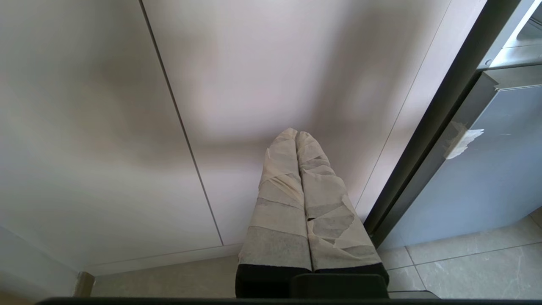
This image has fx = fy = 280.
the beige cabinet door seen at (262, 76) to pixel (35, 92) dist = 0.34 m
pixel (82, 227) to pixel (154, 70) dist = 0.53 m
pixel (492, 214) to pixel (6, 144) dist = 1.41 m
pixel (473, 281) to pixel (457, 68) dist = 0.92 m
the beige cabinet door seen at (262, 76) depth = 0.46 m
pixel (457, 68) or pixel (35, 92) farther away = pixel (457, 68)
